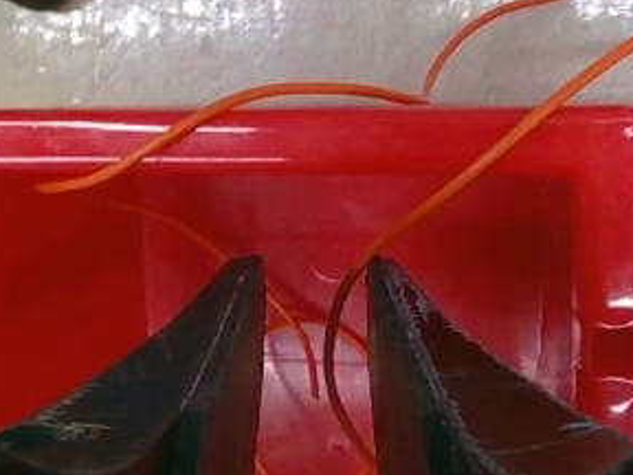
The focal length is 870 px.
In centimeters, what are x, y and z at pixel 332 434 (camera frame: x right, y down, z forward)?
(0.4, 4.8, 21.6)

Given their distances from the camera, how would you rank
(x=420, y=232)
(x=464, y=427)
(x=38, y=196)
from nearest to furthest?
(x=464, y=427) < (x=38, y=196) < (x=420, y=232)

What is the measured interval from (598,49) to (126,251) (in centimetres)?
11.8

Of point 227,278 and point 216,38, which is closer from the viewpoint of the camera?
point 227,278

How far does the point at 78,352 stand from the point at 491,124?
0.349 feet

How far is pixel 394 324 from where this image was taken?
112mm

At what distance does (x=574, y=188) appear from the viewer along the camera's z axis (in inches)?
4.77

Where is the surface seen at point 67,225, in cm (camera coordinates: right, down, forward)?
(-5.1, -0.3, 17.7)

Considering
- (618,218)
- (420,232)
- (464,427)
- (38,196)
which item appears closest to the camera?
(464,427)

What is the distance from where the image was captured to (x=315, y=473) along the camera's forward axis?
21.9 centimetres

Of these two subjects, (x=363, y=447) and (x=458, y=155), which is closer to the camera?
(x=458, y=155)

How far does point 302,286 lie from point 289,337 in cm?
1.3

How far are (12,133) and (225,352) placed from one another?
60mm

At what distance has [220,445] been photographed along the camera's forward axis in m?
0.09

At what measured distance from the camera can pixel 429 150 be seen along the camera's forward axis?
0.12 meters

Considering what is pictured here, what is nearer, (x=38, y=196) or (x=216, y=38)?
(x=38, y=196)

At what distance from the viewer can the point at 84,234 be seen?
18.5cm

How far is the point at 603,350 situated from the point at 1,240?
0.10m

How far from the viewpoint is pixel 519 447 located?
2.87 inches

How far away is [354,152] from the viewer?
0.416ft

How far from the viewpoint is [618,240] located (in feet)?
0.40

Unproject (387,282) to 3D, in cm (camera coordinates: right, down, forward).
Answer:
(1.1, 0.7, 12.9)

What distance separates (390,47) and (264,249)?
0.06 m
